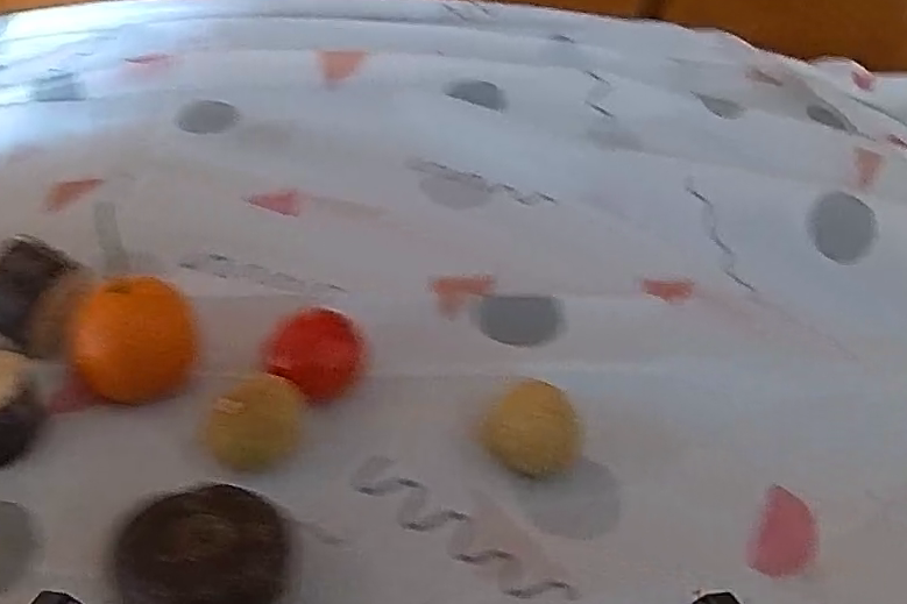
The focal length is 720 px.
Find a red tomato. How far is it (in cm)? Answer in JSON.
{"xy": [318, 347], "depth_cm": 20.9}
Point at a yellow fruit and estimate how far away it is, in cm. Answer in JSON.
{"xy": [531, 426], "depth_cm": 19.4}
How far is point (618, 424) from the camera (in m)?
0.215
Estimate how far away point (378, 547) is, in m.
0.184
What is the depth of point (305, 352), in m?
0.208
